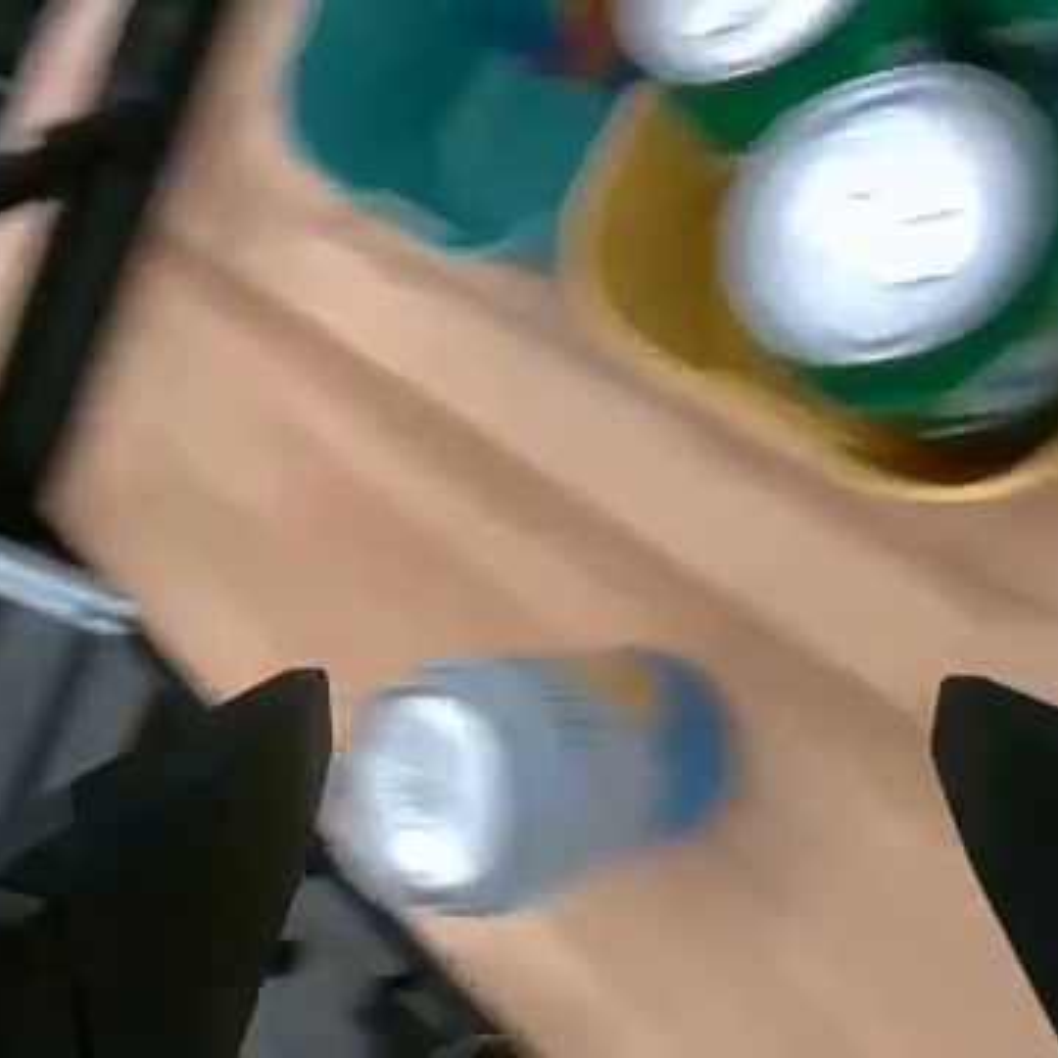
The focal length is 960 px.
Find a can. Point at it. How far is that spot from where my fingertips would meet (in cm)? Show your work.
Where the fingertips would meet: at (632, 699), depth ≈ 10.9 cm
Can: at (530, 765), depth ≈ 21.9 cm
Ahead = object depth - fingertip depth = 21.9 - 10.9 = 11.0 cm
Right of the fingertips ≈ -1.3 cm
Down from the fingertips ≈ 3.4 cm
Distance = √(ahead² + right² + down²) = √(11.0² + (-1.3)² + 3.4²) = 11.6 cm
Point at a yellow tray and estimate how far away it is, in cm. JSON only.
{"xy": [648, 192], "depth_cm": 26.8}
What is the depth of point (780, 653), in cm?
29.9
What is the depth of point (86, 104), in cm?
49.5
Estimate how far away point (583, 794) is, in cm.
23.6
